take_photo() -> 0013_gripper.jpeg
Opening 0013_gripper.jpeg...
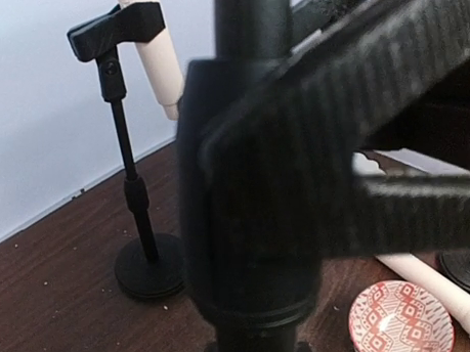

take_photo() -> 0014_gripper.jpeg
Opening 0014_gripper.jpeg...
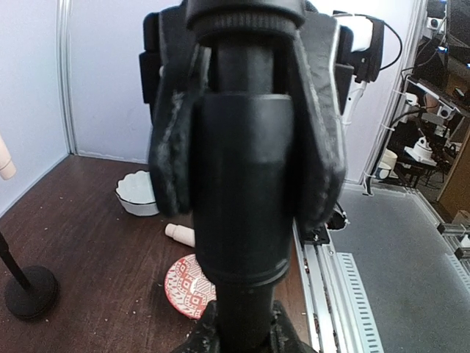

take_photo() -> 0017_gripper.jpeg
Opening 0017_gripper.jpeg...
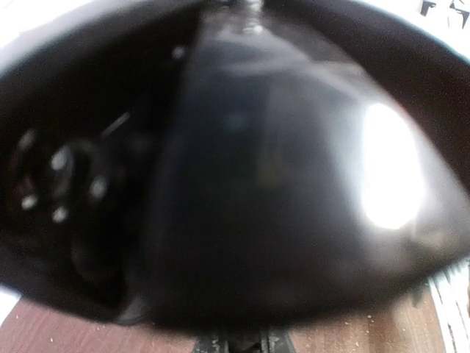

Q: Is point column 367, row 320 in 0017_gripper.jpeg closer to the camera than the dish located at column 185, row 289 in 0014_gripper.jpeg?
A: yes
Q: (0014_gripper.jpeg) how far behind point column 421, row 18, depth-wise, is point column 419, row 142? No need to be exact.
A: 61 centimeters
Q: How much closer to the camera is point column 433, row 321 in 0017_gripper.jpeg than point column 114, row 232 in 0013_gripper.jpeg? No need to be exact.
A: 25 centimeters
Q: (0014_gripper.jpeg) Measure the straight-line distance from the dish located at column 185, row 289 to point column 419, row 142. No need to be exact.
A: 132 centimeters
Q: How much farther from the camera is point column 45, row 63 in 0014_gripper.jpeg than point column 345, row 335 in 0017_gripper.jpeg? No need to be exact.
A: 25 centimeters
